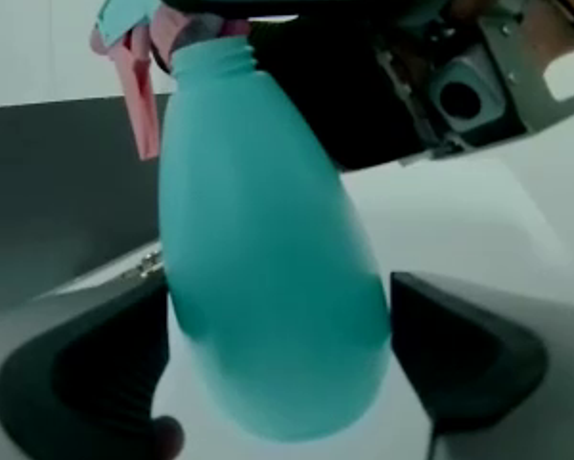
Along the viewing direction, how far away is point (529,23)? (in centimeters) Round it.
roughly 8 centimetres
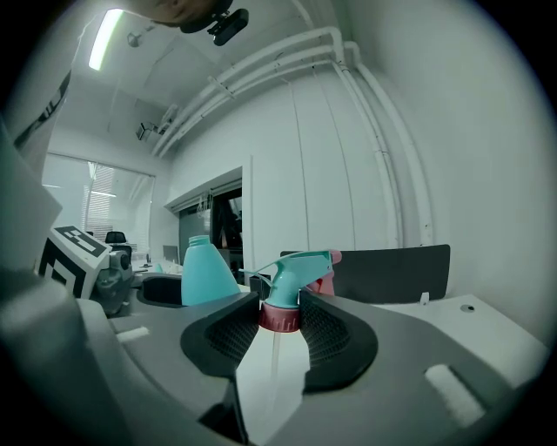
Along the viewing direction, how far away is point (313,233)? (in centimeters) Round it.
roughly 86 centimetres
